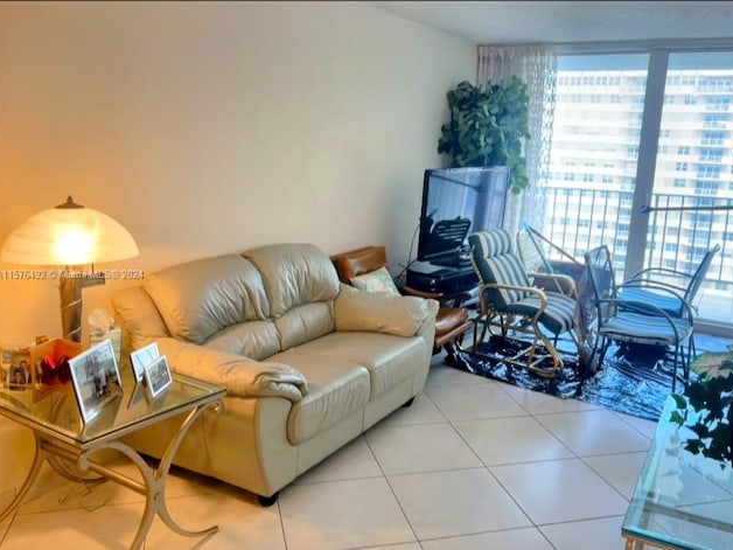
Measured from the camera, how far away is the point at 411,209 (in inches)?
177

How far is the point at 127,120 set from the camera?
2.48 m

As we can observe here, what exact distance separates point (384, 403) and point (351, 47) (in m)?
1.95

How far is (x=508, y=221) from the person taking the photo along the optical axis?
515cm

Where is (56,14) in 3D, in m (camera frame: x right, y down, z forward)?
(-0.57, -0.48, 1.14)

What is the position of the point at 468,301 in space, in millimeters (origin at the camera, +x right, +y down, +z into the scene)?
(679, 178, 4090)

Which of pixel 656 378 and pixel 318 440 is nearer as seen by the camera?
pixel 318 440

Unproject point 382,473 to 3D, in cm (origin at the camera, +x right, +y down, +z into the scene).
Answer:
(7, 84, 259)

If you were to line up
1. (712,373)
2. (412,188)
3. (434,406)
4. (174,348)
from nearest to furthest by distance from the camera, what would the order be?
(712,373) → (174,348) → (434,406) → (412,188)

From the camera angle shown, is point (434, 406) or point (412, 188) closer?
point (434, 406)

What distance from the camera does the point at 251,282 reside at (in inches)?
114

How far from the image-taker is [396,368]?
2.92 metres

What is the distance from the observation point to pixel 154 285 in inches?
101

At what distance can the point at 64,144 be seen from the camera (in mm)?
2287

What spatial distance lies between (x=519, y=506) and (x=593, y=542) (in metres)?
0.30

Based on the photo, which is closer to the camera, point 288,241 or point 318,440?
point 318,440

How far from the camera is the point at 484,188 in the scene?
4527 mm

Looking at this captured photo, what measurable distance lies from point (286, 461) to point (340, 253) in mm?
1676

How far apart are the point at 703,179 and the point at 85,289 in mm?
4375

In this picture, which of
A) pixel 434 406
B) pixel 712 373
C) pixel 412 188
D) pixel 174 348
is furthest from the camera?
pixel 412 188

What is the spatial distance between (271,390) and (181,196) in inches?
43.0

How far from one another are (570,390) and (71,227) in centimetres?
274

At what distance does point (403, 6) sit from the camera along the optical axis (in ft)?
4.73
